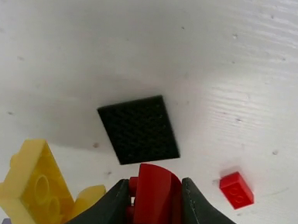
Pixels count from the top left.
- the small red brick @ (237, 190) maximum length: 2.9 cm
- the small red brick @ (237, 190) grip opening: 2.0 cm
